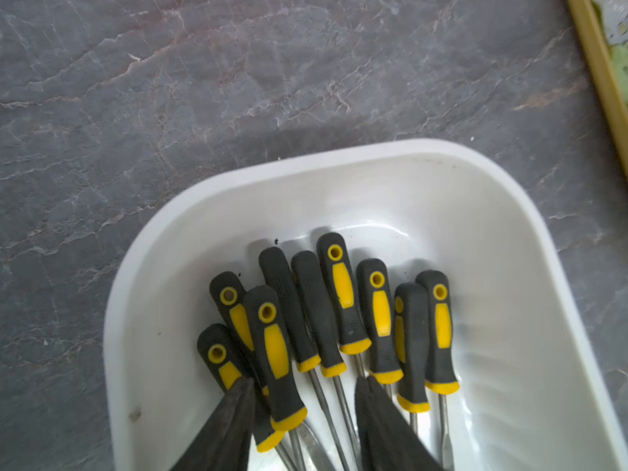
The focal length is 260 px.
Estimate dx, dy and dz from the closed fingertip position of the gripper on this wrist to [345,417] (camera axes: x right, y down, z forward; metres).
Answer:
(0.020, 0.040, 0.046)

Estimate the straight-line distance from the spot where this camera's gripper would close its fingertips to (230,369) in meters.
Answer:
0.045

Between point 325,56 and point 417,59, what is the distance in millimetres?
69

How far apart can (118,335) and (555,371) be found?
6.32 inches

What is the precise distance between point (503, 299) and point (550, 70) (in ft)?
0.658

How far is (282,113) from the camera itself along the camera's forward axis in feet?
0.561

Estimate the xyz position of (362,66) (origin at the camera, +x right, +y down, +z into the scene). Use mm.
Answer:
(33, -110, 187)

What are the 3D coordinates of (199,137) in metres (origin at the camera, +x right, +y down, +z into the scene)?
(-0.070, -0.056, 0.159)

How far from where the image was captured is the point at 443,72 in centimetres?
19.8

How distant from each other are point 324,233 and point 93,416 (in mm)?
145

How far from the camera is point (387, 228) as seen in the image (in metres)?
0.164

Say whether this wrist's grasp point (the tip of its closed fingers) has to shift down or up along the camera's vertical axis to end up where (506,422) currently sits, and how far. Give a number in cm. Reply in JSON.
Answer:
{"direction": "down", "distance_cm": 3.4}

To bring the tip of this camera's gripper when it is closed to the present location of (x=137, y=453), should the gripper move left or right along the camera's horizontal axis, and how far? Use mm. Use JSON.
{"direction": "left", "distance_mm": 51}

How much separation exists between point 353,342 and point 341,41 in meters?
0.187

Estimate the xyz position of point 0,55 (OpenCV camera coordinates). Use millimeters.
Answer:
(-184, -99, 148)

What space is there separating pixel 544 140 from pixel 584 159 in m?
0.033

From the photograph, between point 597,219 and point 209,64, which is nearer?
point 209,64

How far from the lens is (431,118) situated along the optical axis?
0.189 metres

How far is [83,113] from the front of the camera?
15.0 cm

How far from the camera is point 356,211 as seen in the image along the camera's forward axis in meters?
0.156

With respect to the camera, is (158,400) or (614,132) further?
(614,132)

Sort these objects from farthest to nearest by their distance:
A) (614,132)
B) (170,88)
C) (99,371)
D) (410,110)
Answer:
(614,132), (410,110), (170,88), (99,371)

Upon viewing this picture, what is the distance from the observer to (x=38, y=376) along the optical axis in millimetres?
124

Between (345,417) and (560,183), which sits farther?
(560,183)

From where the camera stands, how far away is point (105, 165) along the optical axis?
147 mm

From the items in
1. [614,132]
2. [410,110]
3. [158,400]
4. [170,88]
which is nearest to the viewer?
[158,400]

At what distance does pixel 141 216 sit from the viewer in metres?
0.145
